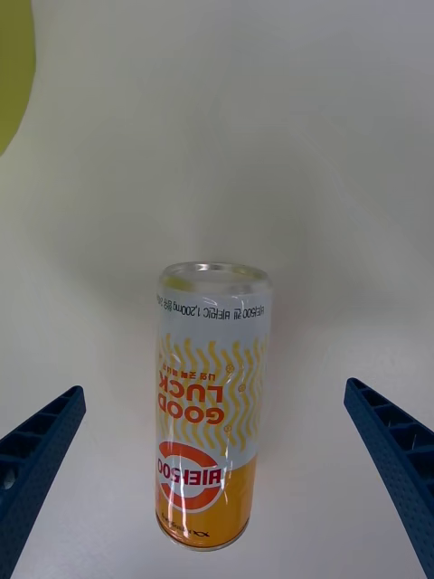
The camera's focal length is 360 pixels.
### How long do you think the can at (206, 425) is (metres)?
0.140 metres

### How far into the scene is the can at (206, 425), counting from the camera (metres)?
0.152 metres

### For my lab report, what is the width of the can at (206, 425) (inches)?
1.9 inches

